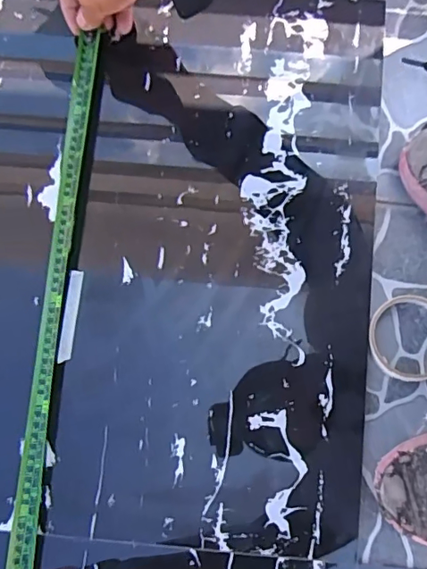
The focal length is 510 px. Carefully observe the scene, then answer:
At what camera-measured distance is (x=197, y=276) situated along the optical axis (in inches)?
19.99

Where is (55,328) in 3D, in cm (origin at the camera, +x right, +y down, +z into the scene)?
(-15.0, 4.4, 49.3)

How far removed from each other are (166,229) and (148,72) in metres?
0.176

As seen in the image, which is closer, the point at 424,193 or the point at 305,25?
the point at 424,193

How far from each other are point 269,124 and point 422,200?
178 mm

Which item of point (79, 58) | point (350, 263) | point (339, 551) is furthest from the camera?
point (79, 58)

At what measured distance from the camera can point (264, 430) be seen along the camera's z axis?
1.513 feet

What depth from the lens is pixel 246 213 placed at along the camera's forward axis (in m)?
0.529

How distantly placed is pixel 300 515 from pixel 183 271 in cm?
25.8

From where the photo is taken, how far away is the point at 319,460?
449 millimetres

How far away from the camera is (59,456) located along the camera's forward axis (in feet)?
1.509

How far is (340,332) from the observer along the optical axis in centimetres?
48.7

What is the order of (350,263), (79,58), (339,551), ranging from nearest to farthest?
(339,551)
(350,263)
(79,58)

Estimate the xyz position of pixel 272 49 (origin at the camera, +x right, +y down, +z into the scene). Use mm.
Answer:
(66, -249, 586)

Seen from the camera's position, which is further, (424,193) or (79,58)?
(79,58)

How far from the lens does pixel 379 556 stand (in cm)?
42.9

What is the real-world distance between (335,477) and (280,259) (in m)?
0.218

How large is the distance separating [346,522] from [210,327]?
223 millimetres

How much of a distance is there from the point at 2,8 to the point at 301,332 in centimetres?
48.2

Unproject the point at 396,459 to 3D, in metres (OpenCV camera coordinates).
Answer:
(0.166, 0.159, 0.433)

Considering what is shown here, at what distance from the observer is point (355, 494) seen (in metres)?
0.443

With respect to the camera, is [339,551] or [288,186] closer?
[339,551]

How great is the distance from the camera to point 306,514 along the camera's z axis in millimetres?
435
